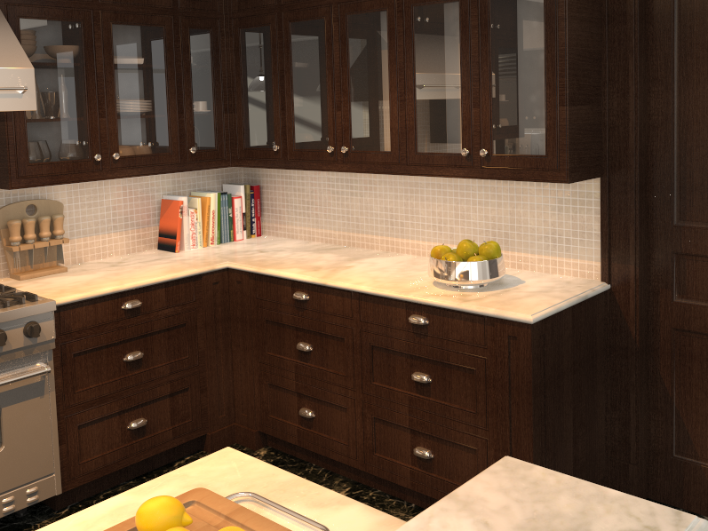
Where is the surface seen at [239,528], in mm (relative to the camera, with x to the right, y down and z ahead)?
(-181, 414, 1314)

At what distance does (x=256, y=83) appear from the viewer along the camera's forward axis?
400cm

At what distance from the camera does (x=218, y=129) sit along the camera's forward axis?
412cm

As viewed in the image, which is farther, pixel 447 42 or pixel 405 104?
pixel 405 104

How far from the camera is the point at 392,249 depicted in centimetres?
396

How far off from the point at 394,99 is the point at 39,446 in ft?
6.68

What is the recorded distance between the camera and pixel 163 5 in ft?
12.4

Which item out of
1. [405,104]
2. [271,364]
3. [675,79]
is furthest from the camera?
[271,364]

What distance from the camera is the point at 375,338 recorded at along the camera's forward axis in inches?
130

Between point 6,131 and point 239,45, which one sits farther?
point 239,45

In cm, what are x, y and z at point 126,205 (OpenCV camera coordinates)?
(-119, -32, 412)

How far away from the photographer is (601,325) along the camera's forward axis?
10.5 feet

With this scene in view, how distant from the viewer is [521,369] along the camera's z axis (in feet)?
9.27

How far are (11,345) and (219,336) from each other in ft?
3.42

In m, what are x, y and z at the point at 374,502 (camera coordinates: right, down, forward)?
(0.09, 0.98, 3.42)

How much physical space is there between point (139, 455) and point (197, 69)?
1877 millimetres

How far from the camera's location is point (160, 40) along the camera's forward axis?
3801mm

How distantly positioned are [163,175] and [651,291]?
2559mm

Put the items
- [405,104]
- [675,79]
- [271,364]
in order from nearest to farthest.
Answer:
1. [675,79]
2. [405,104]
3. [271,364]

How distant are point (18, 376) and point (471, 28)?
224 cm

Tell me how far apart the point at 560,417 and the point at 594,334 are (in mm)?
378

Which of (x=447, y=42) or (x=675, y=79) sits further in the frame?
(x=447, y=42)

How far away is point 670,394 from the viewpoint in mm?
3194
